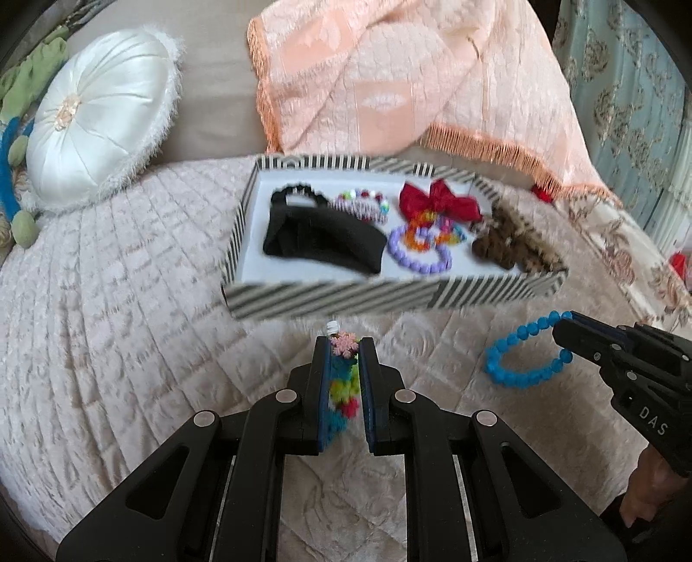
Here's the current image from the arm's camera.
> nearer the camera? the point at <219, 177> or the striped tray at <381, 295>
the striped tray at <381, 295>
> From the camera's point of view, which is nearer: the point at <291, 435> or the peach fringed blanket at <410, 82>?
the point at <291, 435>
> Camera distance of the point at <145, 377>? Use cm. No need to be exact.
about 13 centimeters
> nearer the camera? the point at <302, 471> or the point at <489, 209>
the point at <302, 471>
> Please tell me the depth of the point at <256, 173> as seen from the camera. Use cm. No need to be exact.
about 29 centimeters
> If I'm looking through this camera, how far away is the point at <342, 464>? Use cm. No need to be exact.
about 12 centimeters
